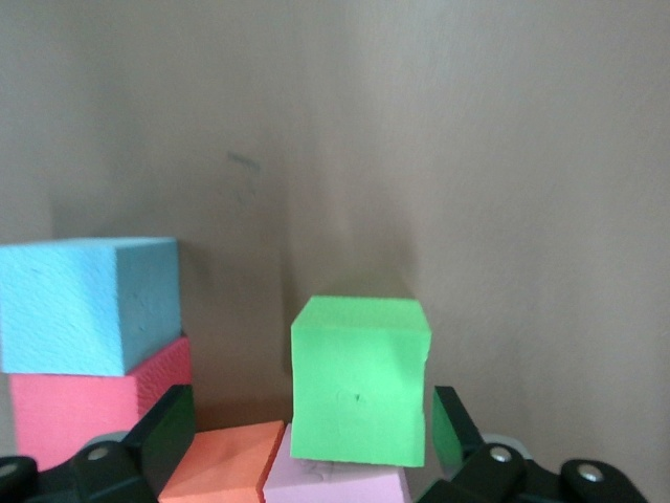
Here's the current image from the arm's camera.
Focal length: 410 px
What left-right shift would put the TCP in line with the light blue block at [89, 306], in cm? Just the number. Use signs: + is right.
-10.2

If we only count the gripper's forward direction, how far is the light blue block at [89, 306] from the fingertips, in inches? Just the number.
0.8

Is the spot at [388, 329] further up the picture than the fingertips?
yes

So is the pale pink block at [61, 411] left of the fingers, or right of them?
left

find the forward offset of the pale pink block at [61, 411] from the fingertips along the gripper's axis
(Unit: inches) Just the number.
1.0

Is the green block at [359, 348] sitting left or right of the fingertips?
right

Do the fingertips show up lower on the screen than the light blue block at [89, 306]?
yes

